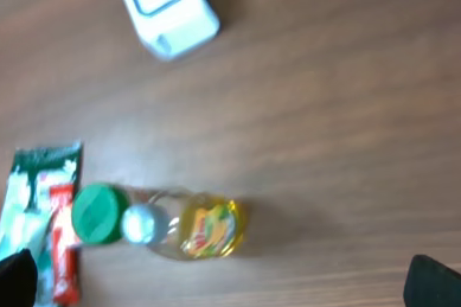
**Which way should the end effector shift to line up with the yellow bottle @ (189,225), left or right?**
left

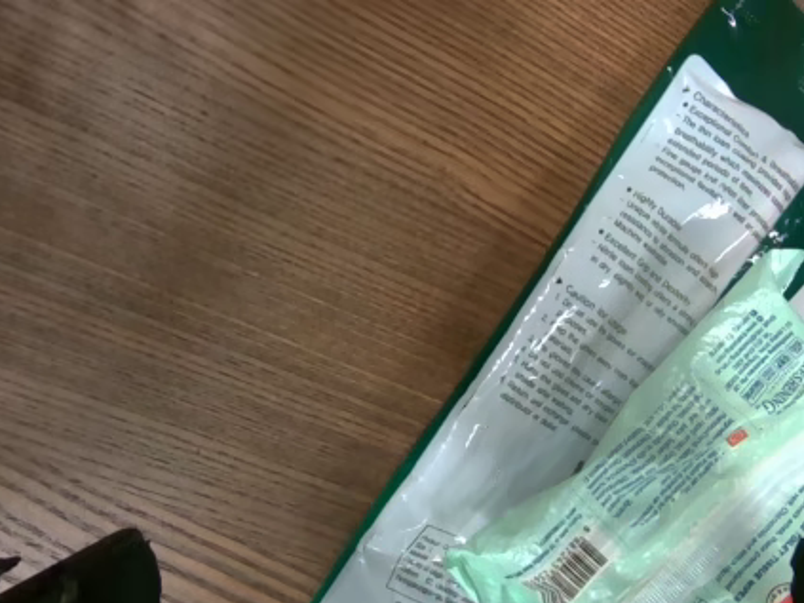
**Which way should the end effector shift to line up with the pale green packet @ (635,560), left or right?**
right

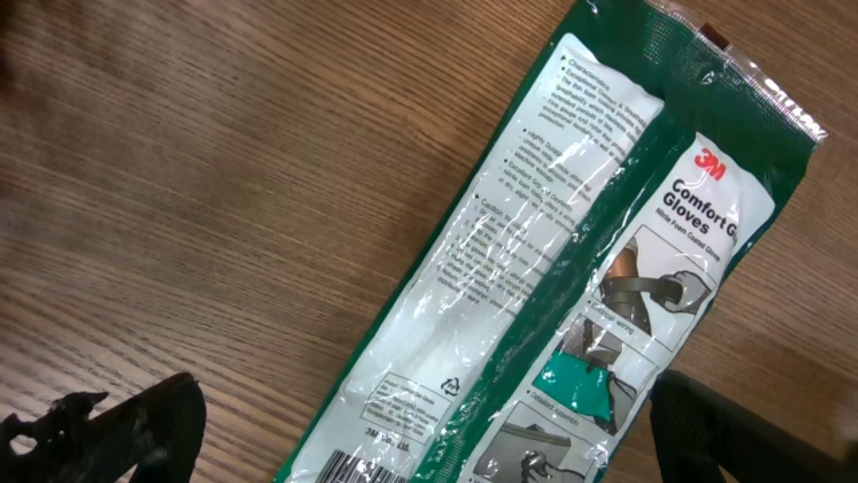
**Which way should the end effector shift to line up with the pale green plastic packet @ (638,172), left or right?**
right

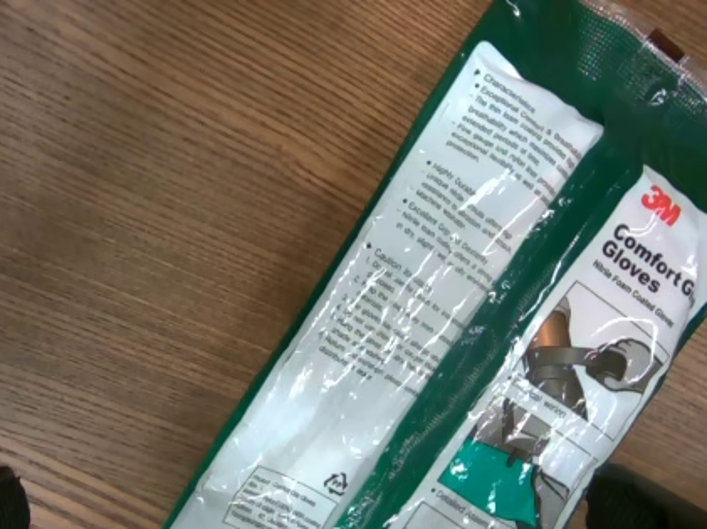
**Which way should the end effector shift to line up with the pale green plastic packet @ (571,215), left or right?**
right

